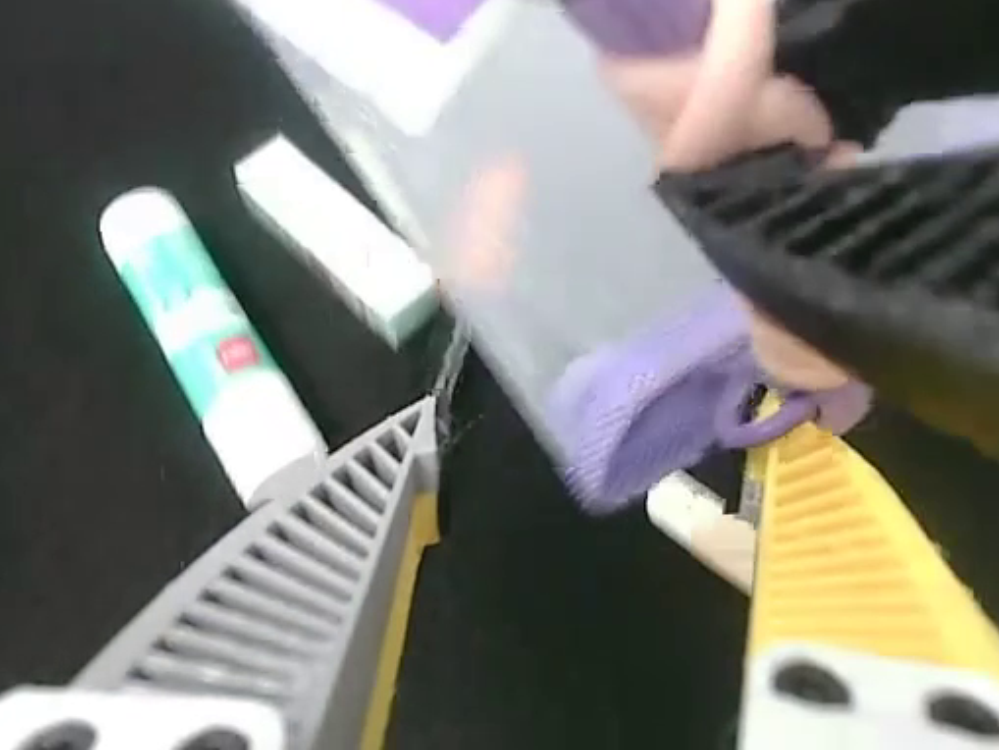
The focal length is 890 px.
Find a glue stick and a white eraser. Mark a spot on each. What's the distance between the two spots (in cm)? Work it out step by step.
Glue stick: at (205, 348), depth ~ 20.0 cm
White eraser: at (342, 240), depth ~ 21.9 cm
Offset in the image plane ~ 3.6 cm
Depth offset = 21.9 - 20.0 = 1.9 cm
Distance = sqrt(offset in the image plane**2 + depth offset**2) = sqrt(3.6**2 + 1.9**2) = 4.1 cm
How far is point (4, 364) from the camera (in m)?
0.221
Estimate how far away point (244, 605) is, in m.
0.086
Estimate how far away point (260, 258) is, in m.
0.238
